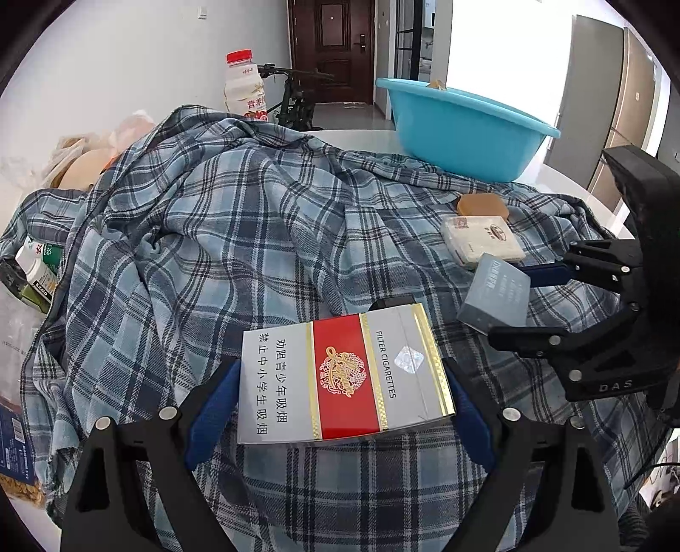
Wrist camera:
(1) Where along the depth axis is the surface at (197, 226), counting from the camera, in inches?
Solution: Approximately 7.6 in
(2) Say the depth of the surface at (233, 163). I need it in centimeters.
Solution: Approximately 21.6 cm
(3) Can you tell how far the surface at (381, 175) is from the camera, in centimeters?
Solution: Approximately 31.4 cm
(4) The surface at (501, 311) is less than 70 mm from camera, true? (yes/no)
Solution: No
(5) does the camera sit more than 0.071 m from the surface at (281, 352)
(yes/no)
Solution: Yes
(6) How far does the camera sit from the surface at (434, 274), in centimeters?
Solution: Approximately 21.1 cm
